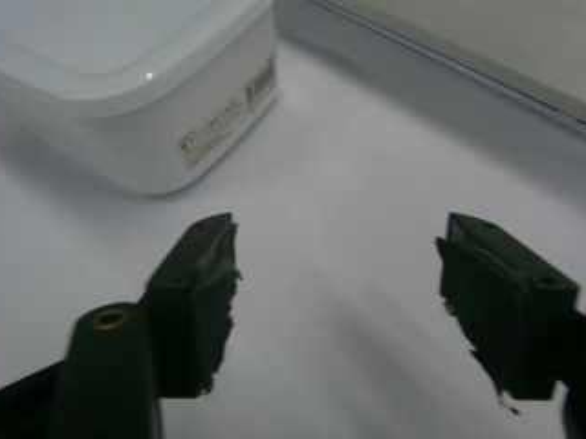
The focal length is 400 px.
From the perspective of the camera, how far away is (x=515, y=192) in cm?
17.3

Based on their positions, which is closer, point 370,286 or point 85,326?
point 85,326

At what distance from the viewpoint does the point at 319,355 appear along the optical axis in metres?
0.144

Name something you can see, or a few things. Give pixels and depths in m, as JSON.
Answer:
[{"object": "container", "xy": [114, 83], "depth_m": 0.133}]

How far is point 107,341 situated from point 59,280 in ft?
0.424

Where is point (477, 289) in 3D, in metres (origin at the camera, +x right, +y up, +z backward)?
(0.039, -0.015, -0.082)

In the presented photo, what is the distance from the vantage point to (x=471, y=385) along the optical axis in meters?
0.133

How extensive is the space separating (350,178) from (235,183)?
0.055 m

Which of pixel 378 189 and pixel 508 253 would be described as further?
pixel 378 189

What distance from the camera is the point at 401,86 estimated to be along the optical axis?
0.219 m

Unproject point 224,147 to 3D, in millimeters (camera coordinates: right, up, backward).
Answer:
(-32, 34, -191)

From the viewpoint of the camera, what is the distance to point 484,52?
203mm

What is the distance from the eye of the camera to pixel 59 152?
21.1 centimetres

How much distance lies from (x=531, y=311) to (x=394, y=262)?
0.094 metres

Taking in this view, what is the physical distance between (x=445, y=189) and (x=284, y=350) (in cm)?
10.0

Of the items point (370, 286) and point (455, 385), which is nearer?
point (455, 385)

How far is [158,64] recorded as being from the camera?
0.447 ft

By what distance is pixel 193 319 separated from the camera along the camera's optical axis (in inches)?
2.72
